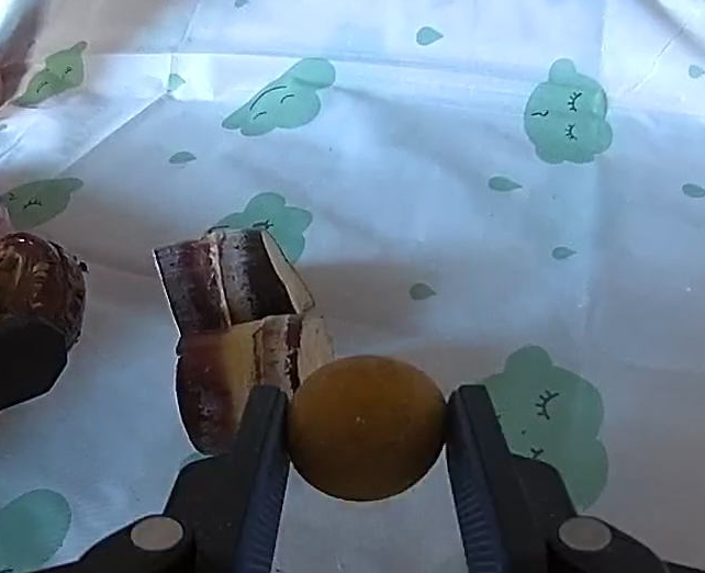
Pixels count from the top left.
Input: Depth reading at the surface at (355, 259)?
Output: 9.6 inches
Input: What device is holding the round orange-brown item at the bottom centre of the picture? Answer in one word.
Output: Gripper
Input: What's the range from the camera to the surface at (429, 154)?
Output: 11.7 inches
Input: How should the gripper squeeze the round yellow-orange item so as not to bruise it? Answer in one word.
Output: Gently
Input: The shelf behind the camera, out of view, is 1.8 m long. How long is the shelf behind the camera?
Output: The shelf behind the camera is 1.8 m long.
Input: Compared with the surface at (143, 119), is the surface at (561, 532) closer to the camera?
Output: yes
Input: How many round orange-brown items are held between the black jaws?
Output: Just one
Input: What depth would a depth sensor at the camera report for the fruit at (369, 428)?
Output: 4.3 inches
